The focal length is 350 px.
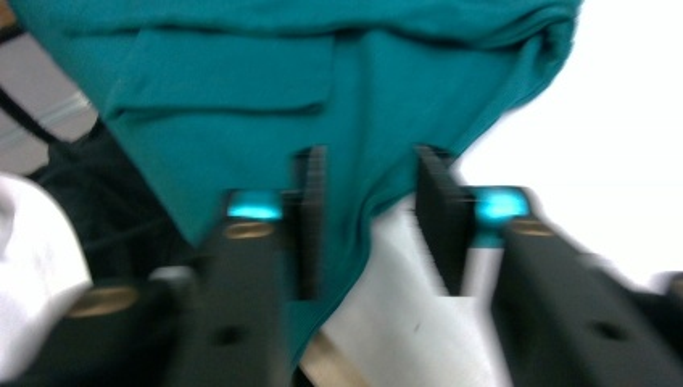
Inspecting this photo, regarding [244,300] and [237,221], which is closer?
[244,300]

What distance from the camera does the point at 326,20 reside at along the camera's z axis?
18.9 centimetres

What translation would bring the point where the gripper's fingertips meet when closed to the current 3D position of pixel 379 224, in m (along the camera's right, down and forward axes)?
(0.009, 0.006, 0.051)

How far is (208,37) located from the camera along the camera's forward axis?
0.200 m

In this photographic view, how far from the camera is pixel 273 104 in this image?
17.8 centimetres

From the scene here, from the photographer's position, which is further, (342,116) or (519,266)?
(342,116)

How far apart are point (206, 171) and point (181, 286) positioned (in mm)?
115

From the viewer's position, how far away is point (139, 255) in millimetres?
224

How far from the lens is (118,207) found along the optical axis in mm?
245

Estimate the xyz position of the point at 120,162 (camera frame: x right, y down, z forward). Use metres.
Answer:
(-0.169, -0.025, 0.266)

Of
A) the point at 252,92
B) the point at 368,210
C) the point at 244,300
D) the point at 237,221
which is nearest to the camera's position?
the point at 244,300

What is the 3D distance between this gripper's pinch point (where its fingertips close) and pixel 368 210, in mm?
45

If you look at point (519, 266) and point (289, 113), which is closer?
point (519, 266)

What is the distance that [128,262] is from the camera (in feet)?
0.722

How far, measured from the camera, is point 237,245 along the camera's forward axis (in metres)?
0.070

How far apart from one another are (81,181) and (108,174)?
1.8 centimetres

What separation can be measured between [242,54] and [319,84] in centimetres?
5.0

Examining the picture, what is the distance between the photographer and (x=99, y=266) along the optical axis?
0.704 feet

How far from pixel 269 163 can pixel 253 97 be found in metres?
0.038

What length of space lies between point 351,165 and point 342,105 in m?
0.032

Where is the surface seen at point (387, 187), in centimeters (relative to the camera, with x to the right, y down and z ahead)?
(2.2, -0.3, 16.2)

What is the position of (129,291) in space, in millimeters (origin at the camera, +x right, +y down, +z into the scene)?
(-36, 16, 59)

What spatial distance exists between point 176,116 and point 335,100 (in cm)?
8.4

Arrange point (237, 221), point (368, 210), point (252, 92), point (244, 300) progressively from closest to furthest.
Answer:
point (244, 300)
point (237, 221)
point (368, 210)
point (252, 92)

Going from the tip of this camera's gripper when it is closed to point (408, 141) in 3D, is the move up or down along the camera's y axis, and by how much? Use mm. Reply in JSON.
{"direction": "up", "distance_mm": 33}

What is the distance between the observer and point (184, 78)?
18.9cm

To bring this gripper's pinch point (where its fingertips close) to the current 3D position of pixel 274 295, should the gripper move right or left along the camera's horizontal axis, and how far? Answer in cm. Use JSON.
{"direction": "left", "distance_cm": 2.0}
